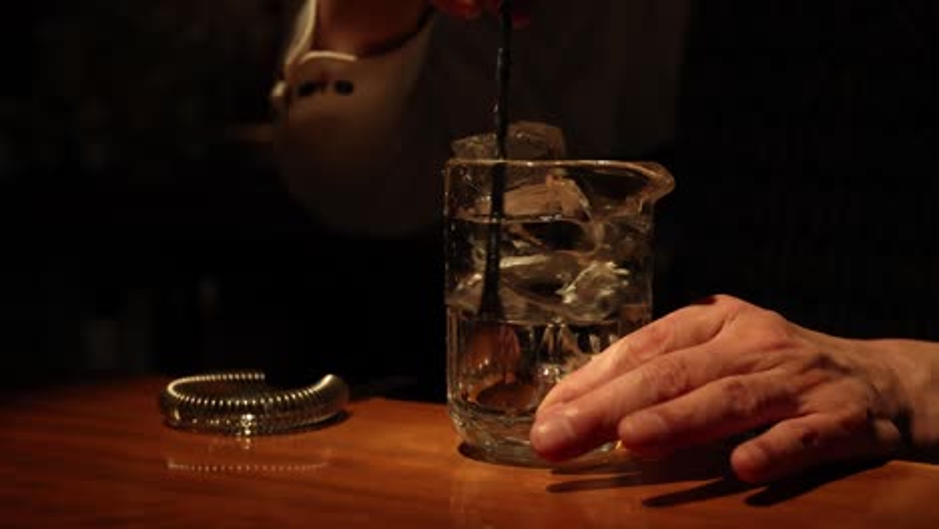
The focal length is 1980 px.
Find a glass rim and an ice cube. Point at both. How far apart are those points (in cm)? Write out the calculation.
Glass rim: pixel (639, 167), depth ~ 87.4 cm
Ice cube: pixel (516, 143), depth ~ 92.7 cm
Difference across the image ~ 5.5 cm
Depth difference = 92.7 - 87.4 = 5.3 cm
Straight-line distance = sqrt(difference across the image**2 + depth difference**2) = sqrt(5.5**2 + 5.3**2) = 7.6 cm
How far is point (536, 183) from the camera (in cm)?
86.8
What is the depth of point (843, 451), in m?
0.883
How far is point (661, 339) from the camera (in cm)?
89.7
